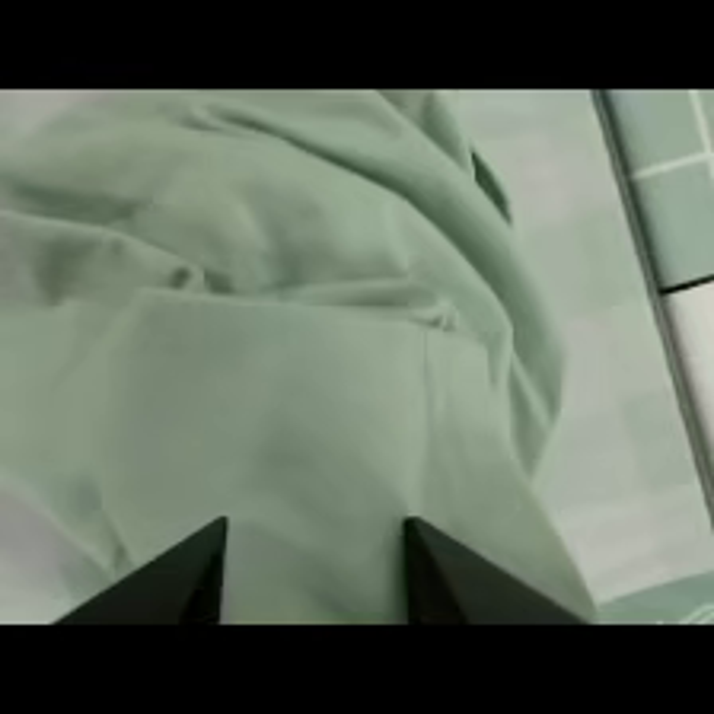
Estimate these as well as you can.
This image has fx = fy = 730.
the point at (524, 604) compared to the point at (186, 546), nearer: point at (524, 604)
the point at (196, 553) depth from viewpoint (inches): 6.5
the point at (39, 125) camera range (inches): 11.6
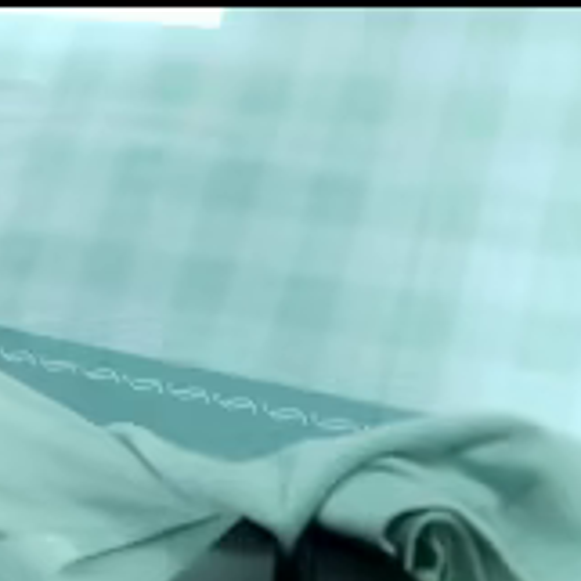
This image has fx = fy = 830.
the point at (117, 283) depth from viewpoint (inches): 24.3
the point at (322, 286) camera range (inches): 22.7
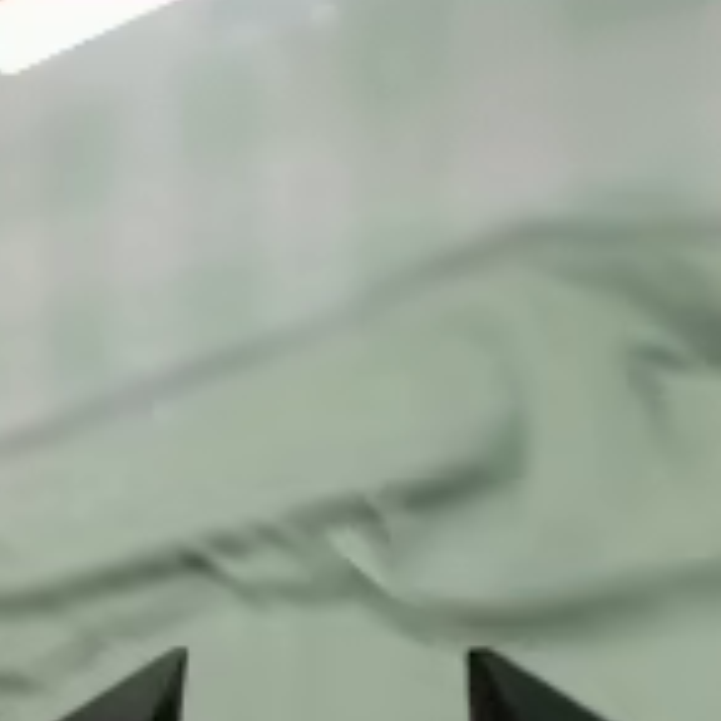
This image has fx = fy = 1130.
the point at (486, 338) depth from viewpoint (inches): 14.0
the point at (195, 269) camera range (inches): 16.8
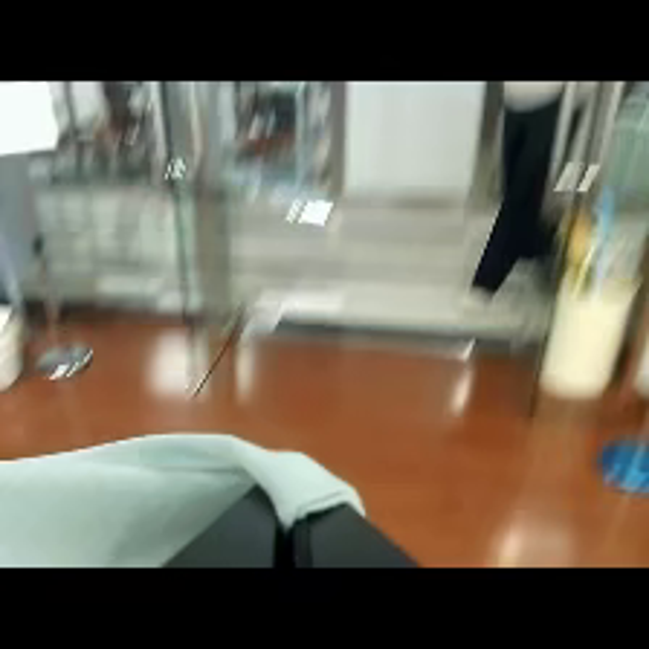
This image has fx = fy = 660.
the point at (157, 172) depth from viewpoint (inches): 77.2
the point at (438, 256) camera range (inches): 77.4
